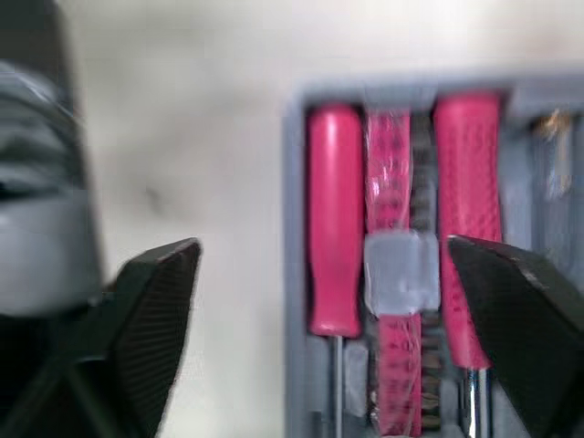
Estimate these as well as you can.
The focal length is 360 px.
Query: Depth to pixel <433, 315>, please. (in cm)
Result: 14.1 cm from the camera.
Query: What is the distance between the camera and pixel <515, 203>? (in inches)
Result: 5.4 in, roughly.
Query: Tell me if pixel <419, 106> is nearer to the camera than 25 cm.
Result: yep
